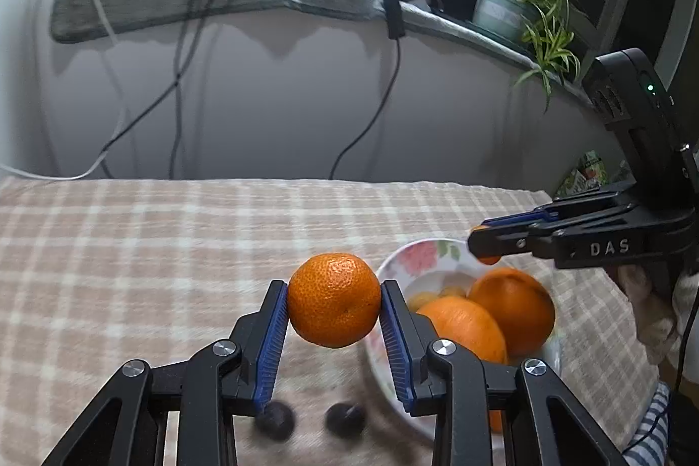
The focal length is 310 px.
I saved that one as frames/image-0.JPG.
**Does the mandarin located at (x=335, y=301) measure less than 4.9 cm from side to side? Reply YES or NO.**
YES

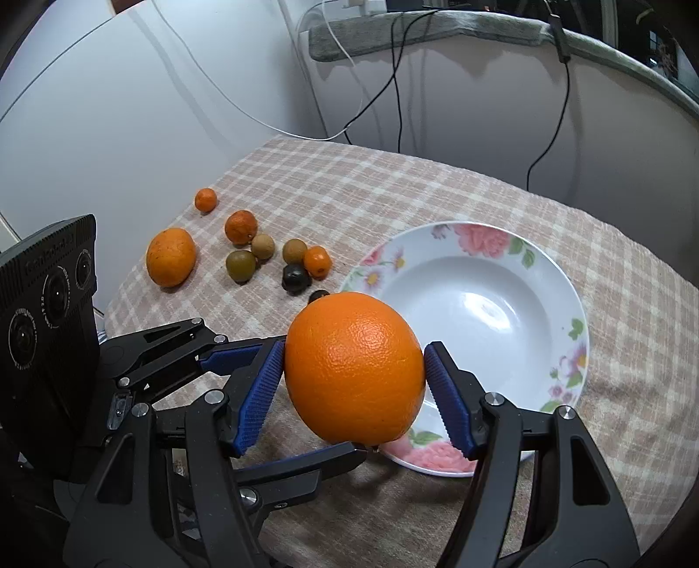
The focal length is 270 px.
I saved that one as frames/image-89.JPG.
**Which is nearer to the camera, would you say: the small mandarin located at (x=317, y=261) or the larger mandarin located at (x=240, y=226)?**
the small mandarin

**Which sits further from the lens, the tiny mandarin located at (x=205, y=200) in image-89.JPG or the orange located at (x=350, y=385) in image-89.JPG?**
the tiny mandarin

